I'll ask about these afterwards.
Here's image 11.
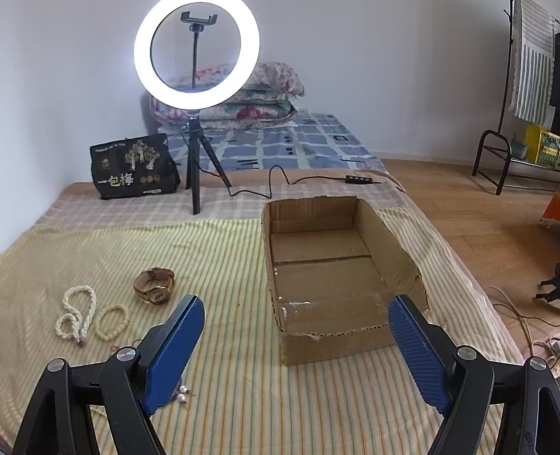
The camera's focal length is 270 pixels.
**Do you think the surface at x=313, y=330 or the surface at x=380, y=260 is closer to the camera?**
surface at x=313, y=330

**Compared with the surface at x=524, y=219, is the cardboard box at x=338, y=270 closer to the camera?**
yes

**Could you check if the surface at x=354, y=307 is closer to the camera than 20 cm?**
no

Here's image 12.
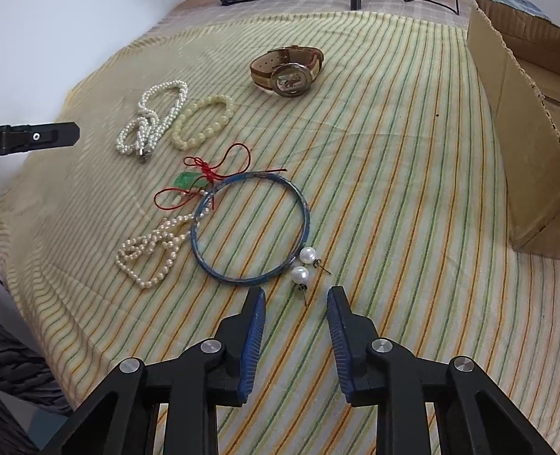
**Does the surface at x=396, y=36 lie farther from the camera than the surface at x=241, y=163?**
yes

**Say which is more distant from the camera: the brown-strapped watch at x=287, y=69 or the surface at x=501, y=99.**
brown-strapped watch at x=287, y=69

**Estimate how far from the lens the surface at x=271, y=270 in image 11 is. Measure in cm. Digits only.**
32.5

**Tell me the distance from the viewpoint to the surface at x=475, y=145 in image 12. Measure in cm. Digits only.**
13.9

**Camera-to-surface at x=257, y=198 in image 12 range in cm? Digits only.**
15.9

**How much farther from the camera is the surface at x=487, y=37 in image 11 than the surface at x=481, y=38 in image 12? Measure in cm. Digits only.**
105.6

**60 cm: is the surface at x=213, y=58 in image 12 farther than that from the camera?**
no

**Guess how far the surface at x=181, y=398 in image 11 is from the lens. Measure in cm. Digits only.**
23.1

